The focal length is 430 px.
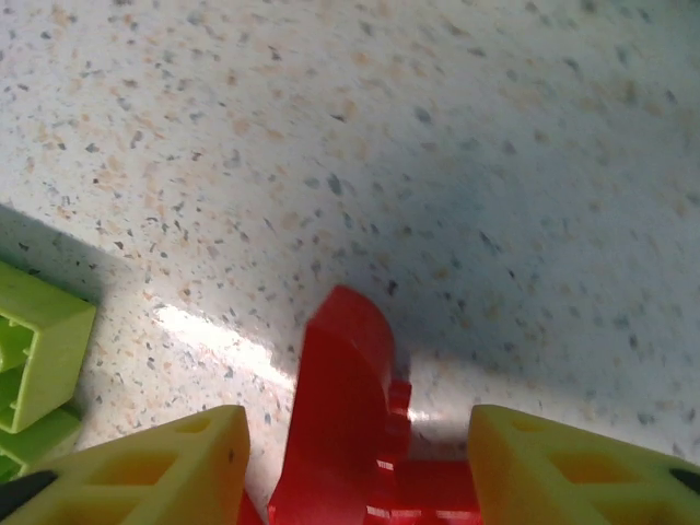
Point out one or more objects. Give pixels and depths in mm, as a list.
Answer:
- light green lego (33, 350): 101 mm
- red lego (345, 416): 84 mm

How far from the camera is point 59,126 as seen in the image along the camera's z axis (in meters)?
0.114

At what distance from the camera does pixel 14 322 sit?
0.102 meters

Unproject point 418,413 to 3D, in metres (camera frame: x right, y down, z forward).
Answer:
(0.018, 0.040, 0.115)

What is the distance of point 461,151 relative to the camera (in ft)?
0.330

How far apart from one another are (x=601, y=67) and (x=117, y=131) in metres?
0.118

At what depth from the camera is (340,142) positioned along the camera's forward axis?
4.10 inches

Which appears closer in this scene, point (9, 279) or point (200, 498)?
point (200, 498)

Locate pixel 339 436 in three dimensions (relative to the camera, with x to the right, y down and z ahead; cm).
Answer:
(-0.2, 3.4, 8.5)

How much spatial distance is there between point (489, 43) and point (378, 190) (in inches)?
1.61

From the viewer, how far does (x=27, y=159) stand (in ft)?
0.386

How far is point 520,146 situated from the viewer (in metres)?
0.098

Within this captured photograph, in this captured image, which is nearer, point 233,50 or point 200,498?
point 200,498

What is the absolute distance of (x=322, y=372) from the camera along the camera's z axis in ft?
0.273

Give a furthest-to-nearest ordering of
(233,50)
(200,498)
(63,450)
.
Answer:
(63,450)
(233,50)
(200,498)

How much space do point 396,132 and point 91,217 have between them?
0.087 m

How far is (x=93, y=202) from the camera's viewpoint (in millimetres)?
117
